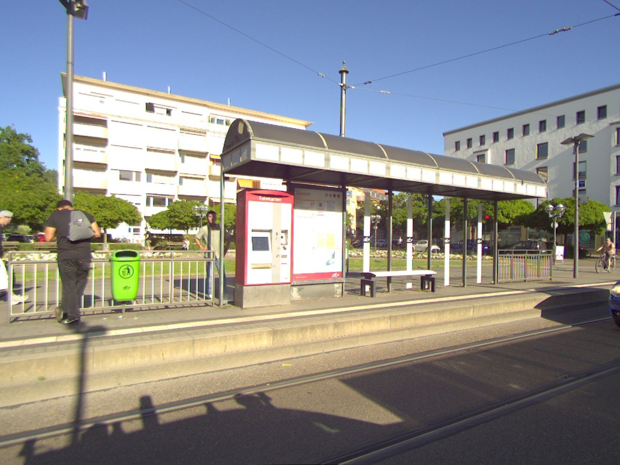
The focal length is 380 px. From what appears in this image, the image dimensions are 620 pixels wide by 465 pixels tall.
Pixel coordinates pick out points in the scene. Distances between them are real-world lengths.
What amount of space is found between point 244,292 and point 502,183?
6272 mm

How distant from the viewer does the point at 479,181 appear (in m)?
8.23

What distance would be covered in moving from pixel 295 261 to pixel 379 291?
2.10 meters

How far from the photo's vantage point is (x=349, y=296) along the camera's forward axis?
25.1 feet

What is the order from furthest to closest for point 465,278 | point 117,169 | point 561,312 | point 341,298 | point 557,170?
point 117,169, point 557,170, point 465,278, point 561,312, point 341,298

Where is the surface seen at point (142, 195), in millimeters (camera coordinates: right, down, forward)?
(-20453, -4289, 46483)

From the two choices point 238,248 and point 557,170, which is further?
point 557,170

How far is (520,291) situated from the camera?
8.18m

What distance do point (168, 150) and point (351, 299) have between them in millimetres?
46893

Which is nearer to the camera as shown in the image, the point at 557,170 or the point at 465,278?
the point at 465,278

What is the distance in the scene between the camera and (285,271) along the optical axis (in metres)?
6.71

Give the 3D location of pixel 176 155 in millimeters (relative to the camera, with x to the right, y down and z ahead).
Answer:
(-16944, -9357, 48470)

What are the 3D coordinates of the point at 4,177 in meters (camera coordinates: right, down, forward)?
(-22.05, -3.79, 27.46)

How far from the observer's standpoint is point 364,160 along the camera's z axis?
6566 millimetres

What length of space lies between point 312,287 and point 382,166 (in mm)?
2639

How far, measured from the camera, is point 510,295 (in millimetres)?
7708

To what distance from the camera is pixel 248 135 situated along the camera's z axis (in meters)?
5.46

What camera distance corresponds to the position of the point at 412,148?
7609 mm

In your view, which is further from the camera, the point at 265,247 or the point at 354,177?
the point at 354,177

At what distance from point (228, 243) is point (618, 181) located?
48713 mm

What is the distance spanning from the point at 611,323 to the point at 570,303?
152cm

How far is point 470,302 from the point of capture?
22.6 feet

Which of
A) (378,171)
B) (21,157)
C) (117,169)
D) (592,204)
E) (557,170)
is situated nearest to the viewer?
(378,171)
